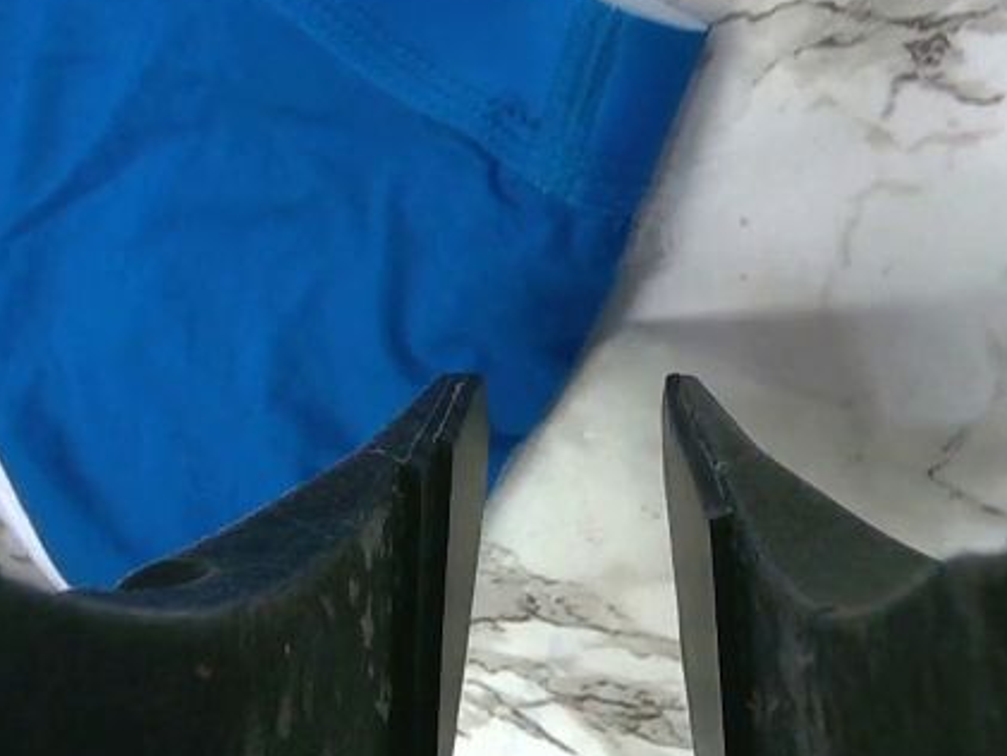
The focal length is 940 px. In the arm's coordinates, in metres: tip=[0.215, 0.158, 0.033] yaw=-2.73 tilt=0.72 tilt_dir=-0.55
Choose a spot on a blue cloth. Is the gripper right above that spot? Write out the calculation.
Blue cloth: at (249, 149)
Going straight down, the gripper lands at: (631, 354)
Offset right in the image ≈ -0.076 m
Offset up in the image ≈ 0.034 m
Image right, in the arm's axes = (cos(yaw), sin(yaw)) = (cos(-2.73), sin(-2.73)) = (-0.916, -0.400)
Image up, in the arm's axes = (-sin(yaw), cos(yaw)) = (0.400, -0.916)
Move = offset right × image right + offset up × image up = -0.076 × (-0.916, -0.400) + 0.034 × (0.400, -0.916) = (0.083, -0.001) m
Target = tip + move = (0.215, 0.158) + (0.083, -0.001) = (0.298, 0.157) m
Distance to move = √(0.083² + (-0.001)²) = 0.083 m
Lined up (within 0.02 m)? 0.083 ≥ 0.02, so no
